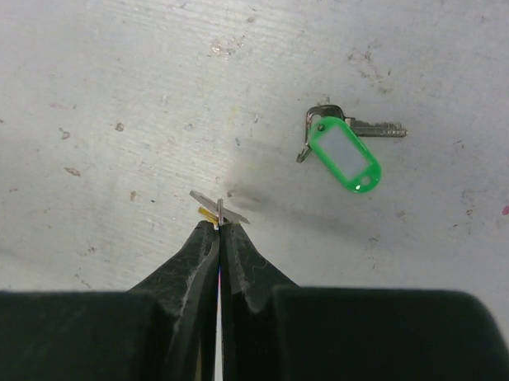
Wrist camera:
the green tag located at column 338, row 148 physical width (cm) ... 2
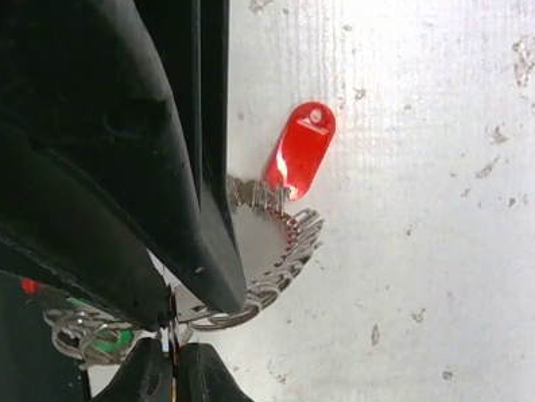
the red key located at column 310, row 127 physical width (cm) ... 2
